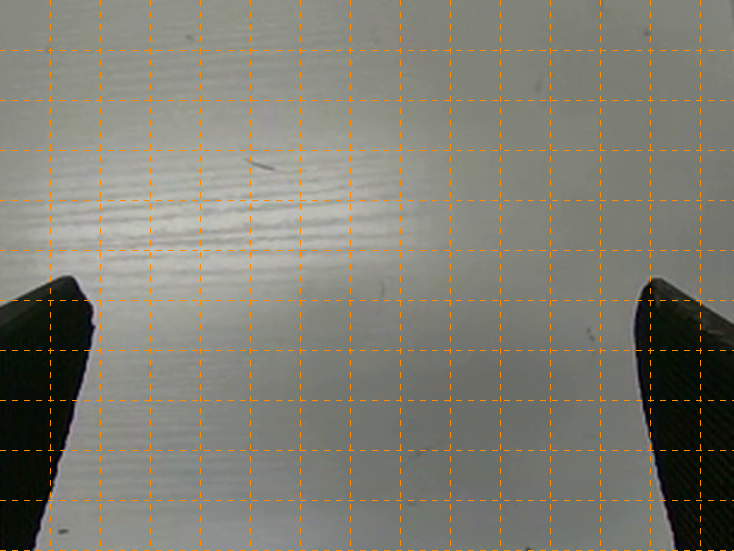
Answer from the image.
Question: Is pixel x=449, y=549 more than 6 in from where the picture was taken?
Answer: Yes

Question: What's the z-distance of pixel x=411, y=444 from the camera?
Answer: About 14.7 in

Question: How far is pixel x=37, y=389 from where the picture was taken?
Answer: About 5.1 in

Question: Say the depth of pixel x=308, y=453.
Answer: About 14.6 in

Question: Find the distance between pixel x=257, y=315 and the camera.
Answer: About 14.6 in

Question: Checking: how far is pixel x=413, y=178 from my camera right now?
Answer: About 14.7 in

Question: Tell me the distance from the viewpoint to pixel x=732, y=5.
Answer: About 14.9 in

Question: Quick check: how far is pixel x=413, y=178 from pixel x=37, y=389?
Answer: About 10.1 in

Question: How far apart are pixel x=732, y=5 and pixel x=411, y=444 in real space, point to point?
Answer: About 8.8 in

